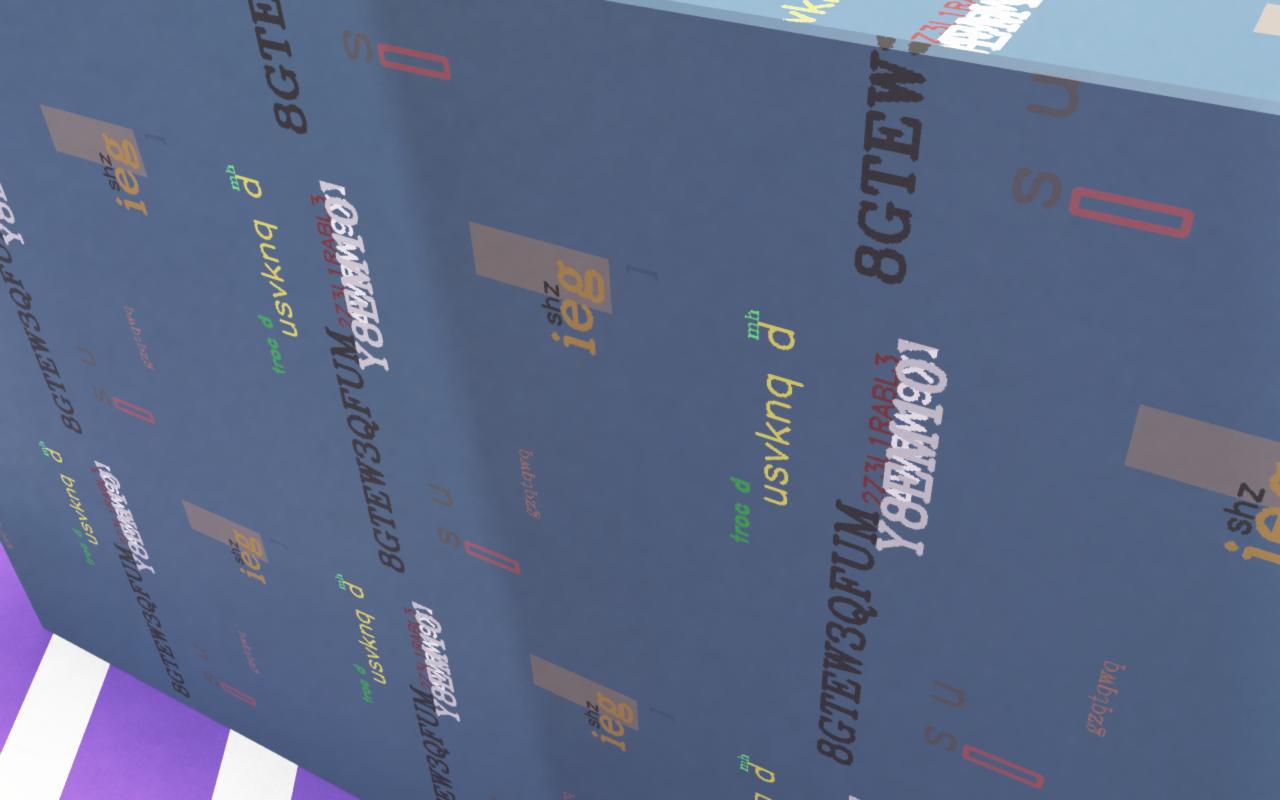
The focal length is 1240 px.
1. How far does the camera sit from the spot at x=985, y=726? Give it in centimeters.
16.3 cm or so.
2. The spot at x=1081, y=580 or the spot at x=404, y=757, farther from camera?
The spot at x=404, y=757 is more distant.
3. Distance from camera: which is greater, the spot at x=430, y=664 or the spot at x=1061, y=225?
The spot at x=430, y=664.
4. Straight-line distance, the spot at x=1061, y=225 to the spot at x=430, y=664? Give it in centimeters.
approx 15.3 cm
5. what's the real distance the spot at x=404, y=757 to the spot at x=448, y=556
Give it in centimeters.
It comes to 7.4 cm.
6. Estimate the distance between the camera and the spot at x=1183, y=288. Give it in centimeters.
I'd estimate 11.5 cm.
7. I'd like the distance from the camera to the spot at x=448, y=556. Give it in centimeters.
20.7 cm, roughly.
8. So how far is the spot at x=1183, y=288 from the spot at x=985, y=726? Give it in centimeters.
Just about 7.2 cm.
